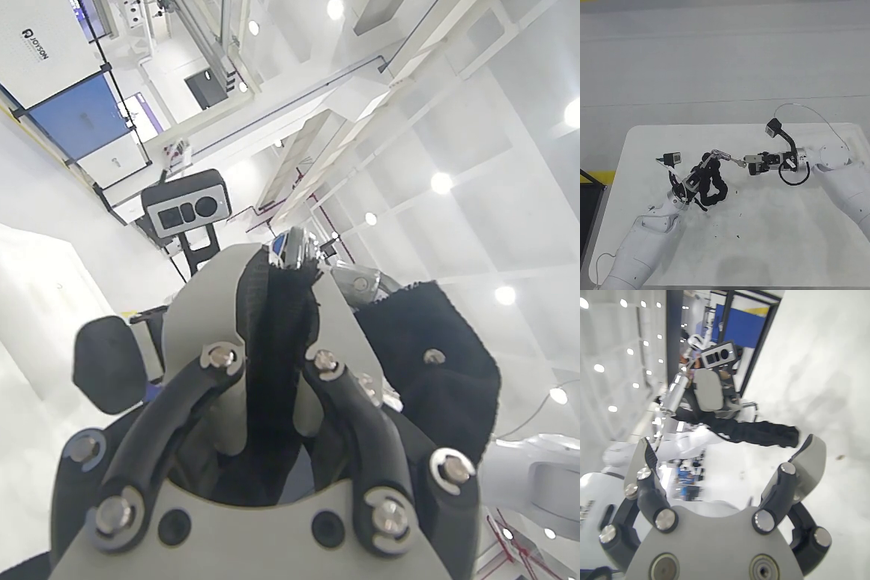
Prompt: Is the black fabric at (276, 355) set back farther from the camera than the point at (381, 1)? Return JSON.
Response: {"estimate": false}

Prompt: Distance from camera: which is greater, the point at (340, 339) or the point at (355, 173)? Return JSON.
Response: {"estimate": "point at (355, 173)"}

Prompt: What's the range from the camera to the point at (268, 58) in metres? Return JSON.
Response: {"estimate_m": 5.28}

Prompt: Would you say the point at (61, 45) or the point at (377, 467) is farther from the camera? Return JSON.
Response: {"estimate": "point at (61, 45)"}

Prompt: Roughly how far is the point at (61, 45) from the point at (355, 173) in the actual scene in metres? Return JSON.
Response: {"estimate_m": 4.36}

